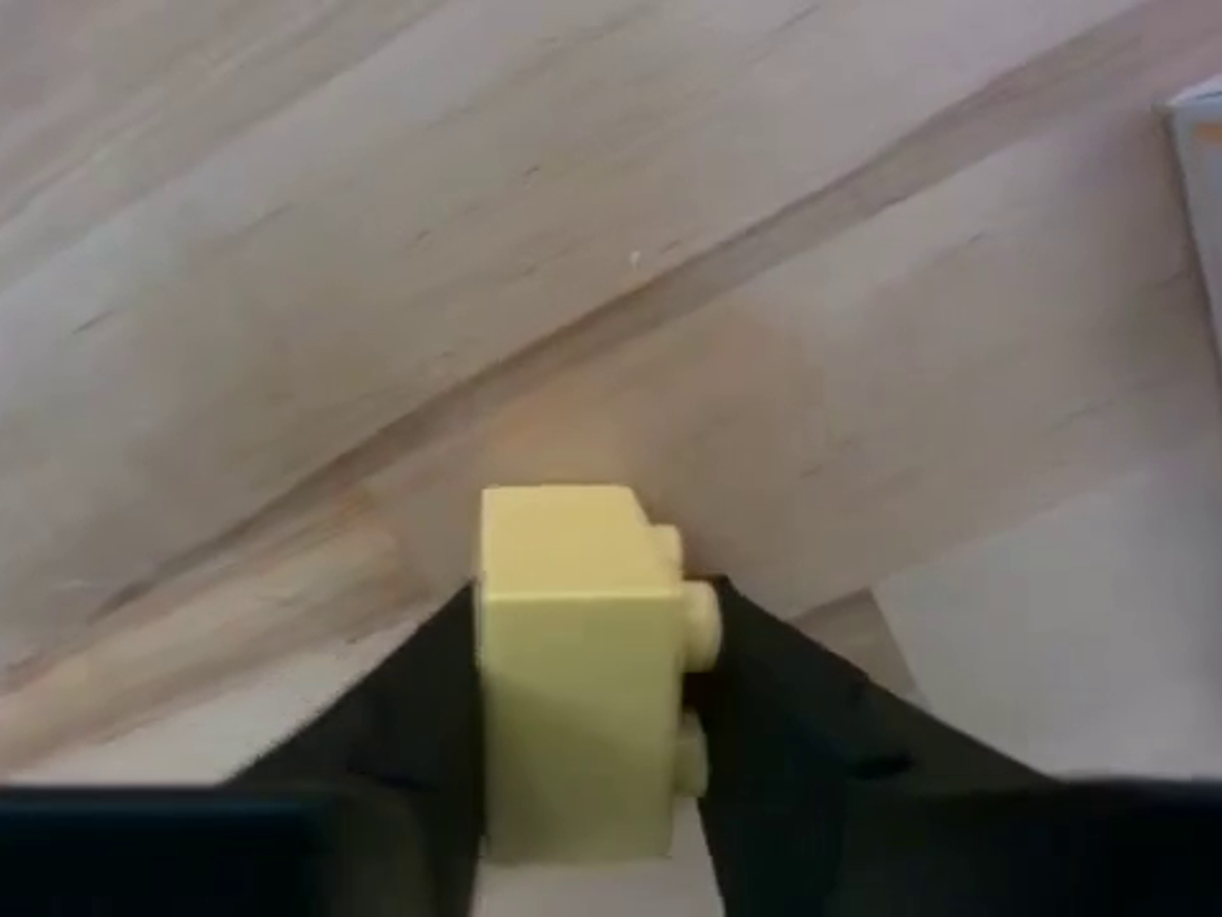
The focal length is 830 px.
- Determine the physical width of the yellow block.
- approx. 2.1 centimetres
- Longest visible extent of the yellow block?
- approx. 4.3 centimetres
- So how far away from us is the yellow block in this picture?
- approx. 8.2 centimetres
